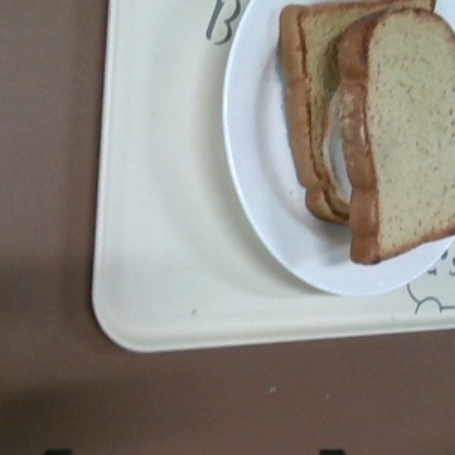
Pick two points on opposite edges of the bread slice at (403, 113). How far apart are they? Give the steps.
Real span ≈ 13.7 cm
Edge pixels: (396, 11), (414, 245)
Apparent span = √((414 − 396)² + (245 − 11)²) = 235 px
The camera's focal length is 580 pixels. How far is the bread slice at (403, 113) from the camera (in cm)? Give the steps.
Distance from the camera = focal length × real span / apparent span = 580 × 13.7 / 235 = 33.8 cm
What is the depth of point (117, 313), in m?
0.324
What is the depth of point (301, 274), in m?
0.372
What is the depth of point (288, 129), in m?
0.367
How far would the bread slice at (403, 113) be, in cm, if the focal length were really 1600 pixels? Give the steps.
Distance from the camera = focal length × real span / apparent span = 1600 × 13.7 / 235 = 93.3 cm
